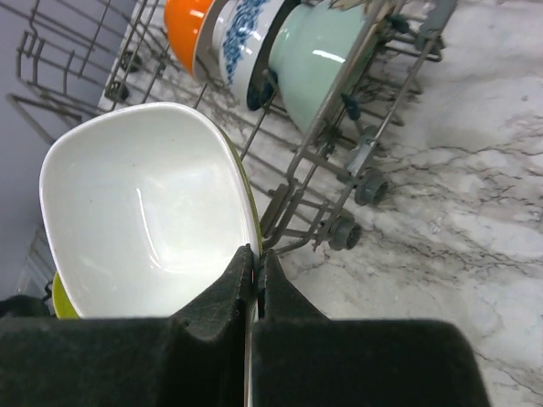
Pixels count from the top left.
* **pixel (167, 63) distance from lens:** 54.5 centimeters
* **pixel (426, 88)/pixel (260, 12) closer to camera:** pixel (260, 12)
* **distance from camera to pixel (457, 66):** 31.6 centimeters
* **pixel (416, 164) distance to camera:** 32.2 centimeters
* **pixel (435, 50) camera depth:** 26.4 centimeters
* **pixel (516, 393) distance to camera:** 25.4 centimeters
